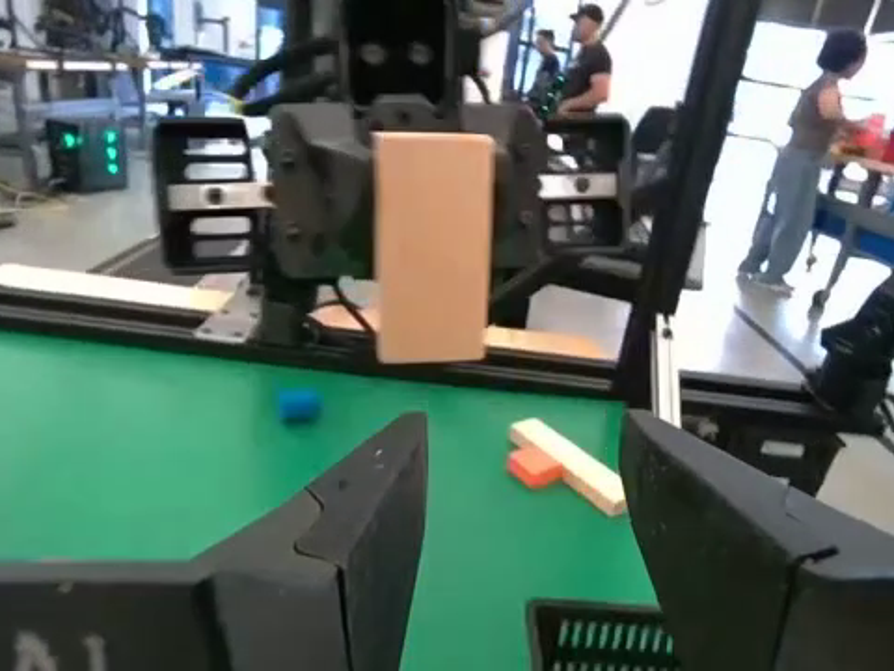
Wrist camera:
What's the spatial distance between the plain tan block at (x=429, y=243) and the small blue block at (x=297, y=405)? Reply in plain English.
=> The vector from the plain tan block at (x=429, y=243) to the small blue block at (x=297, y=405) has a length of 14.6 inches.
Do you know how wide the plain tan block at (x=429, y=243) is? Reply in plain English.
=> To fit around the plain tan block at (x=429, y=243), the fingers should spread 1.3 inches.
How long does the plain tan block at (x=429, y=243) measure from end to end? Reply in plain English.
=> The real-world length of the plain tan block at (x=429, y=243) comes to approximately 2.5 inches.
If I'm looking through this camera, how far away is the plain tan block at (x=429, y=243)? Reply in plain English.
=> The depth of the plain tan block at (x=429, y=243) is 6.5 inches.
What depth would a depth sensor at the camera report for the tan bar? Reply in plain English.
=> The tan bar has a depth from the camera of 18.7 inches.
